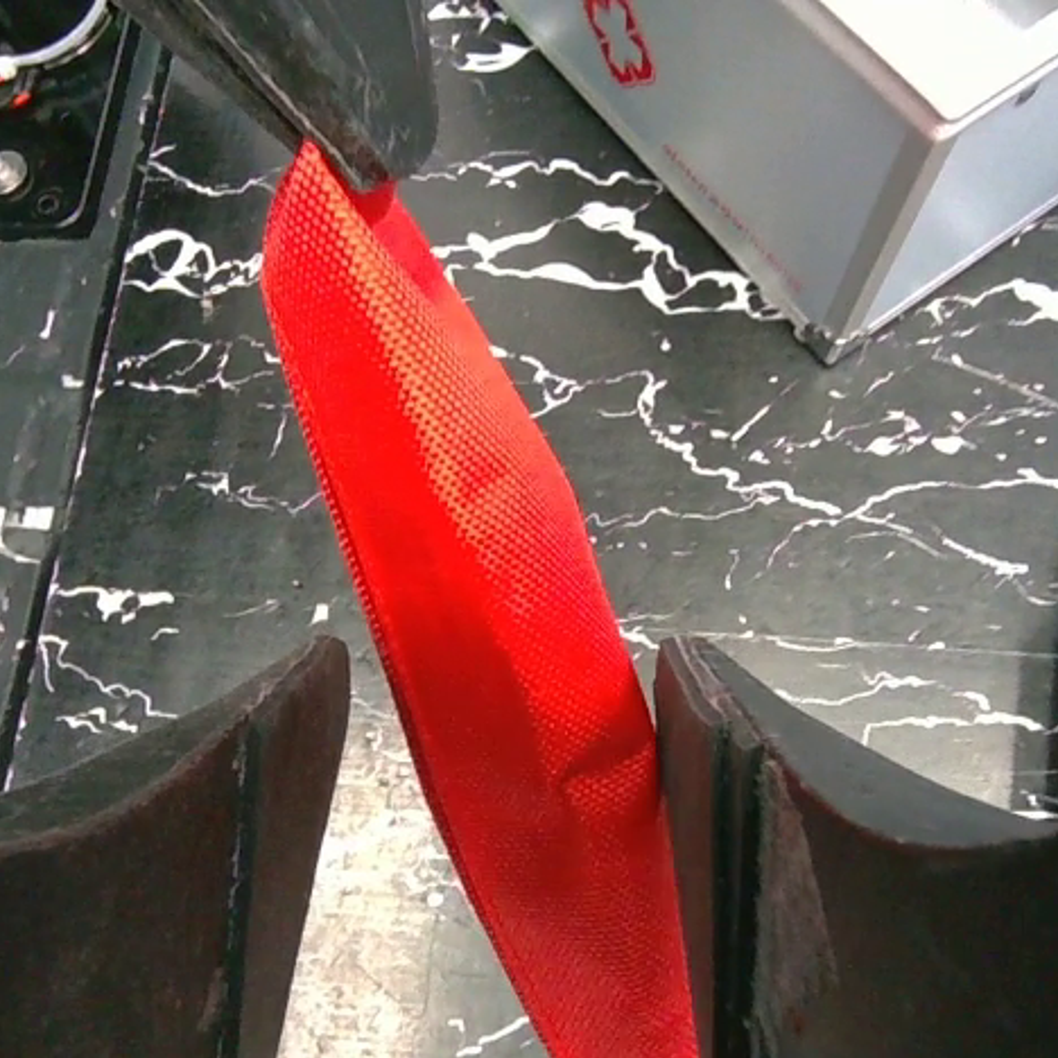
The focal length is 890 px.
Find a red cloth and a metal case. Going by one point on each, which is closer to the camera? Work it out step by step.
Red cloth: pixel (453, 507), depth ≈ 11.3 cm
Metal case: pixel (855, 145), depth ≈ 22.7 cm
Comparison: 11.3 < 22.7
Closer to the camera: red cloth
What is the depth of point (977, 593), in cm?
28.3
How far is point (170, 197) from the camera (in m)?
0.35
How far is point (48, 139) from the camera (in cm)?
35.4
